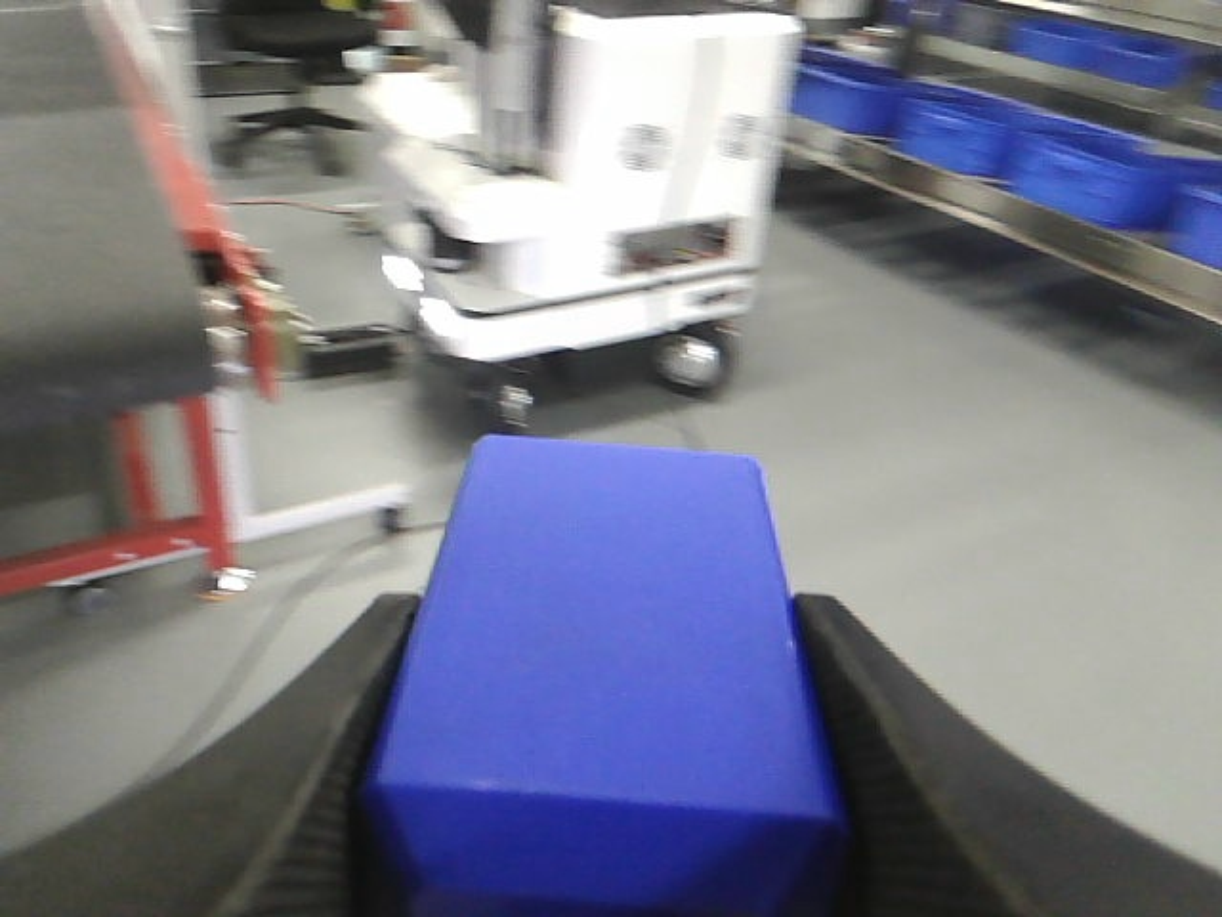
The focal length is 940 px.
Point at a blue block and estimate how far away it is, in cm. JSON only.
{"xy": [604, 744], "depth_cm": 9.3}
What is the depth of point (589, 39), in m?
1.615
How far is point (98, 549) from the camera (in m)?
1.471
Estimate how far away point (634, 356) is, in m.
2.384
